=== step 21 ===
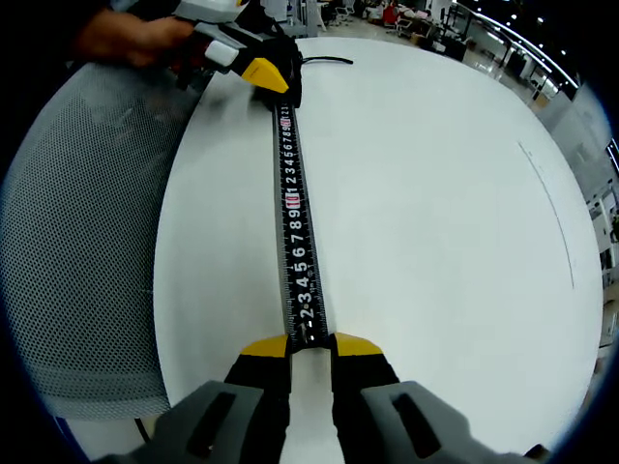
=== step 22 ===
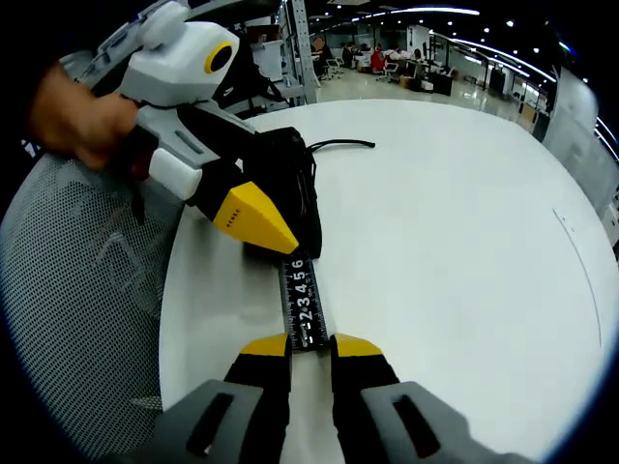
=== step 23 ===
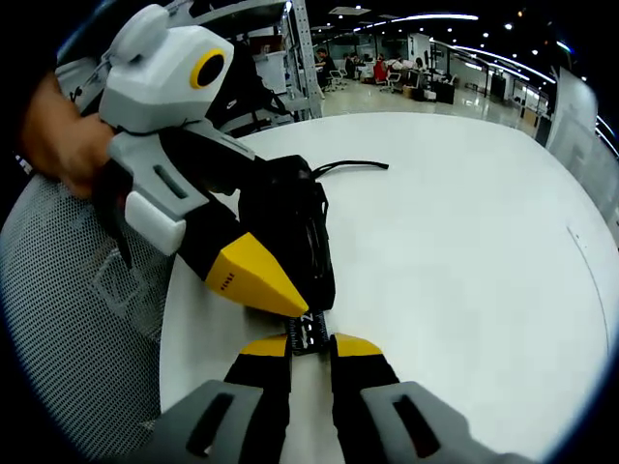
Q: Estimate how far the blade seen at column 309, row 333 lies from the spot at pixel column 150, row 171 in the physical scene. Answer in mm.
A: 122 millimetres
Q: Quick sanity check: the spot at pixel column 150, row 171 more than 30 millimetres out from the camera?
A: Yes
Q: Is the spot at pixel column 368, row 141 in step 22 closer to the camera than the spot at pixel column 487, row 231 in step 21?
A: No
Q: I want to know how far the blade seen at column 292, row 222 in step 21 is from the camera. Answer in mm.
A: 140 millimetres
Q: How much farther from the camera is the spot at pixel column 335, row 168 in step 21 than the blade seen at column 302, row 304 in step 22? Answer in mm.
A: 53 millimetres
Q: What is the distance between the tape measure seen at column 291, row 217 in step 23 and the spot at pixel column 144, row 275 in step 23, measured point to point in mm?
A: 183 millimetres
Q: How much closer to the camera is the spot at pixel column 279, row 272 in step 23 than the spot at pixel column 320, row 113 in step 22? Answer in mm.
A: 270 millimetres
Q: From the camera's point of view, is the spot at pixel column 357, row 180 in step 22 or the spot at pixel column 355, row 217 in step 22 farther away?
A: The spot at pixel column 357, row 180 in step 22
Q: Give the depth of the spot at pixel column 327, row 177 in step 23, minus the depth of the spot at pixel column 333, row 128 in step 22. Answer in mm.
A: -68 millimetres
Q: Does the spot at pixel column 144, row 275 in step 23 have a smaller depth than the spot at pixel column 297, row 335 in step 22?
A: No
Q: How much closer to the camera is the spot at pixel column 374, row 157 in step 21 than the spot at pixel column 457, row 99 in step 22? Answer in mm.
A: 2544 millimetres
